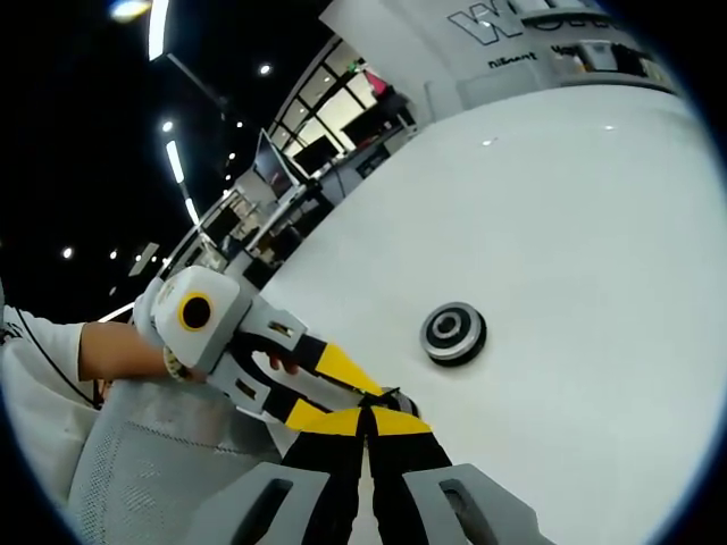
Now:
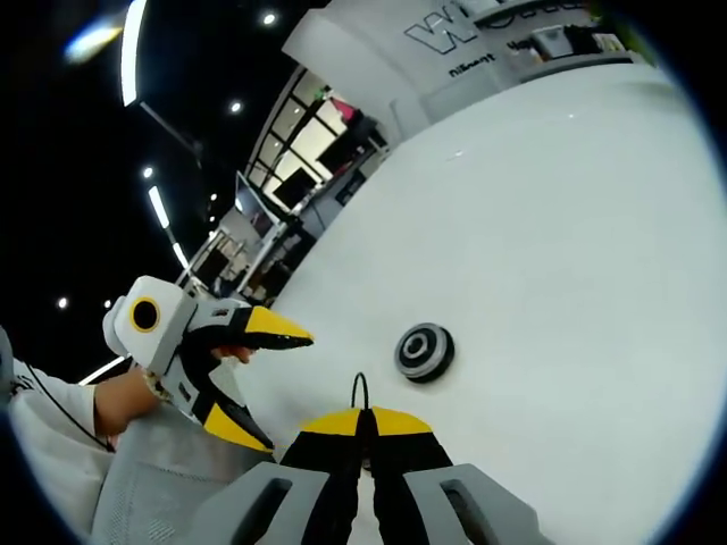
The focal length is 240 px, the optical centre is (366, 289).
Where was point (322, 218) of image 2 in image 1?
[343, 185]
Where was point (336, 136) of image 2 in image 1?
[364, 109]
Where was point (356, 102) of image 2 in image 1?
[389, 78]
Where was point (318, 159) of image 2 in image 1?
[343, 129]
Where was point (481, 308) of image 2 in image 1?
[514, 297]
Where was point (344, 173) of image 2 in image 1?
[368, 146]
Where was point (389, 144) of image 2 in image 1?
[417, 124]
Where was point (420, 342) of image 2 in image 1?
[453, 322]
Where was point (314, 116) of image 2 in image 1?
[343, 86]
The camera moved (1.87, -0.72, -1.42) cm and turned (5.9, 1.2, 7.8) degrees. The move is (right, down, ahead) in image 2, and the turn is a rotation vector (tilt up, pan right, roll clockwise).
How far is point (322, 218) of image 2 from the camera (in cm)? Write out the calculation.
Same point in image 1: (343, 185)
Lens distortion: small
Without the rotation = (343, 185) rotated by (-5.9, -1.2, -7.8) degrees = (327, 217)
Disparity in x = 327 − 322 = 5 px, too small to triangulate
Depth by eye ≈ 205.0 cm
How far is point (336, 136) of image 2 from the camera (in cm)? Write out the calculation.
Same point in image 1: (364, 109)
Lens distortion: too large to triangulate
Depth by eye ≈ 275.8 cm
